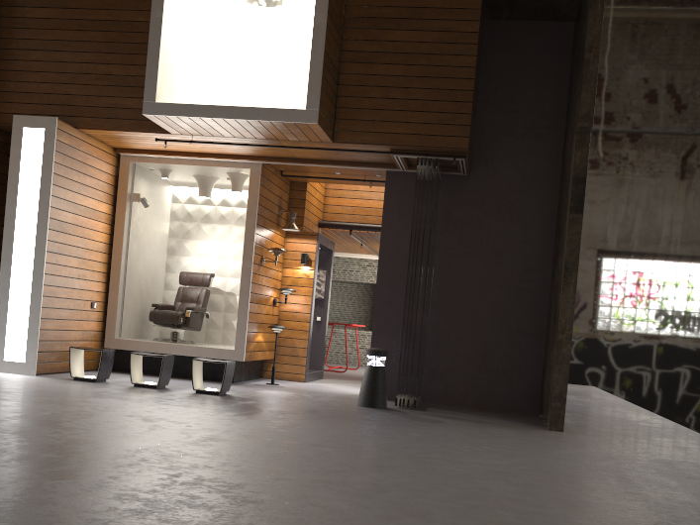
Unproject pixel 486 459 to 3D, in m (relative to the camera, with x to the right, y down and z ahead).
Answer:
(1.04, 1.49, 6.58)

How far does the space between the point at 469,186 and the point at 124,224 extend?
15.6 ft

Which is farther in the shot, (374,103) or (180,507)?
(374,103)

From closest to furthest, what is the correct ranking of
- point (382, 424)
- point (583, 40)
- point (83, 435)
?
1. point (83, 435)
2. point (382, 424)
3. point (583, 40)

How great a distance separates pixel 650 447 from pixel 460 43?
5011 millimetres

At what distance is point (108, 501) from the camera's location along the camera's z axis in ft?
13.1

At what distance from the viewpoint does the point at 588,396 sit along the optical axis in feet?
54.3

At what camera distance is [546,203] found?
37.6ft

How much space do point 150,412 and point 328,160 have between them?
500cm

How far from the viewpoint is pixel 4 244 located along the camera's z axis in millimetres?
10549

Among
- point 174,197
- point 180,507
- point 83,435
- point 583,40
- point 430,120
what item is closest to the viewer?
point 180,507

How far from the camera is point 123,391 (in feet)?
30.7

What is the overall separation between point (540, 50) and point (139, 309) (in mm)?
6641

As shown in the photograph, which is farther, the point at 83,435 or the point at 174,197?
the point at 174,197

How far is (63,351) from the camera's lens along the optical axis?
11.1 m

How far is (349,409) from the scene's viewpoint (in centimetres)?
961

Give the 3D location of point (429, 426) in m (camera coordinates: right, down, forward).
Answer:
(0.78, 1.62, 8.59)

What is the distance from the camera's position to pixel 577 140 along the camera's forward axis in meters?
9.48

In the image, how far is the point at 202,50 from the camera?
11309 millimetres

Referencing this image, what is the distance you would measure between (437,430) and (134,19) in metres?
6.38

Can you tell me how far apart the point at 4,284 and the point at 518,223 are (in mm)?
6451

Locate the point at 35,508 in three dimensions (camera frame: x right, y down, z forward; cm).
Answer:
(-137, 107, 372)

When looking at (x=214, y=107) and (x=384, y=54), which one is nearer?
(x=214, y=107)
